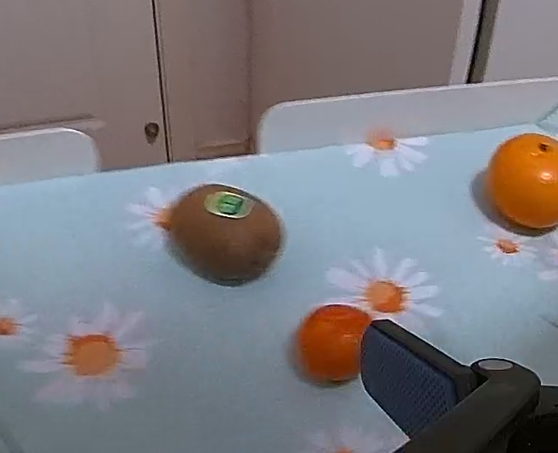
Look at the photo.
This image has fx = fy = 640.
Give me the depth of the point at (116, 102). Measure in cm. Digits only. 135.1
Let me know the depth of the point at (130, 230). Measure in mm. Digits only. 365
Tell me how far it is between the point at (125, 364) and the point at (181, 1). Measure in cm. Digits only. 106.4
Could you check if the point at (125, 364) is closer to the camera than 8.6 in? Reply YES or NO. NO
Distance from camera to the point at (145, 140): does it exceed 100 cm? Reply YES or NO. YES
